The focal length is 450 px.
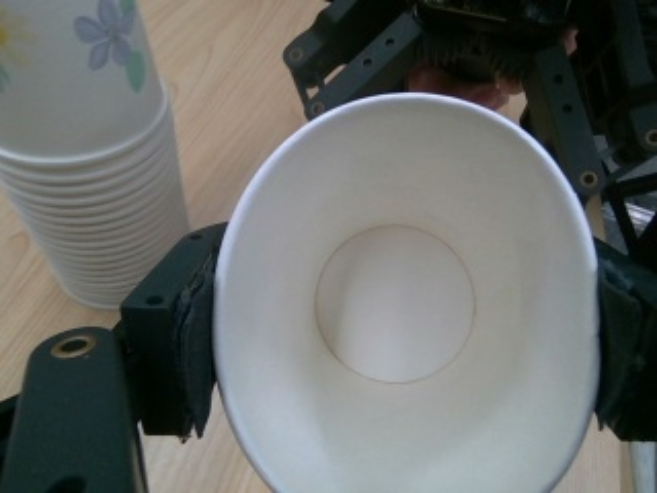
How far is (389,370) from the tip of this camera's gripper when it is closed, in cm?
2.8

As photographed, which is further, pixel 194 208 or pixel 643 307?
pixel 194 208

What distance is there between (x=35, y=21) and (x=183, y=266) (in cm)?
10.4

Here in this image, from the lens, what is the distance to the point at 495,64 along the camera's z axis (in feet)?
0.521

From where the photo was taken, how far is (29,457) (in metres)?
0.048

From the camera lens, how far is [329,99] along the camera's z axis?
166mm

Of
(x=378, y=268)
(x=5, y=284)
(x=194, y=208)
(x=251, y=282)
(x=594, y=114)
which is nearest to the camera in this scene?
(x=251, y=282)

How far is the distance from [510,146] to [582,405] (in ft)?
0.148

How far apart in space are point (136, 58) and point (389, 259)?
117mm

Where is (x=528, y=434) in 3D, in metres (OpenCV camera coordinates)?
(0.035, 0.033, 0.077)

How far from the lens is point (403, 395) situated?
0.111m

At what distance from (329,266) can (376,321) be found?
20 mm

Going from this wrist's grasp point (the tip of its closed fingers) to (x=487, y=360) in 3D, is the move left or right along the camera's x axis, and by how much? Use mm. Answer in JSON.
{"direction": "right", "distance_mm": 23}

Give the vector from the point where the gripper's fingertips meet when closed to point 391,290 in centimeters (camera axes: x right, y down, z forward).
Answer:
(0.5, 0.4, 0.7)

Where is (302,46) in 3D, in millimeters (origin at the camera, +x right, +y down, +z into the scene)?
(-10, -75, 168)

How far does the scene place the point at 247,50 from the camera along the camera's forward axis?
40.2 cm

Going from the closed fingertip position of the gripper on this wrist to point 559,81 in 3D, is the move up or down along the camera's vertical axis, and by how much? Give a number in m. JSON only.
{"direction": "up", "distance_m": 0.064}

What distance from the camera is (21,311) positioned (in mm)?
229

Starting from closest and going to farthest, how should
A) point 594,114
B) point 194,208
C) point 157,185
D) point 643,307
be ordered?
point 643,307
point 594,114
point 157,185
point 194,208

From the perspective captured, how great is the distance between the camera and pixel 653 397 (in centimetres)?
6.7

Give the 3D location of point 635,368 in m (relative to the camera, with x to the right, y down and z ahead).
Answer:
(0.047, 0.019, 0.066)

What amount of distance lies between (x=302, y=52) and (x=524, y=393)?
13.9 centimetres

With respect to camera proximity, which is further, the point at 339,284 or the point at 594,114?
the point at 594,114

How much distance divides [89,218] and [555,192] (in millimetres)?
172

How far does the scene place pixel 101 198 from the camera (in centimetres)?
17.6

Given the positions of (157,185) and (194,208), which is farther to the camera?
(194,208)

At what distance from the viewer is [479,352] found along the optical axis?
10.3cm
